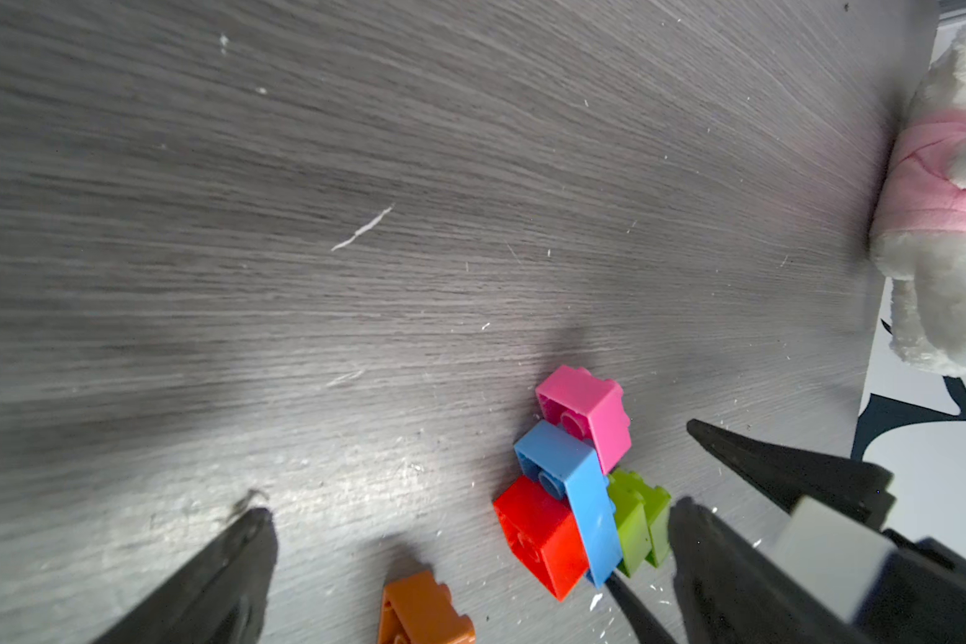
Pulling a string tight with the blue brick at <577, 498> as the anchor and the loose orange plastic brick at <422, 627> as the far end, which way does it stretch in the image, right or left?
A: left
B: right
A: left

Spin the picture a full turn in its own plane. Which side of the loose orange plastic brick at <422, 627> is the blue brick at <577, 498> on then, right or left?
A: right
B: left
A: right

